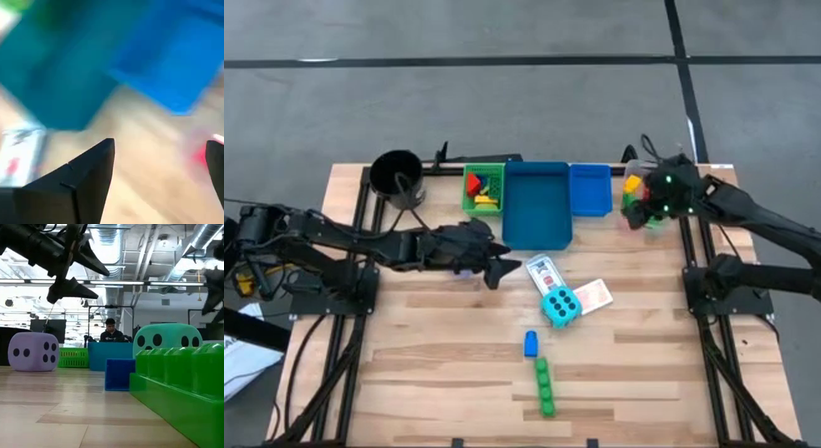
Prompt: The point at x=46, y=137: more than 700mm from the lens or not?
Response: no

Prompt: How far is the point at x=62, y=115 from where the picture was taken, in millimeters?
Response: about 320mm

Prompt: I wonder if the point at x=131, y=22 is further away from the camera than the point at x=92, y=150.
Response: yes

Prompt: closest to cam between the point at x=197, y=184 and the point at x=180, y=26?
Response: the point at x=197, y=184

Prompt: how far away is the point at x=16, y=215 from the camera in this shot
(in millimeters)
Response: about 39mm

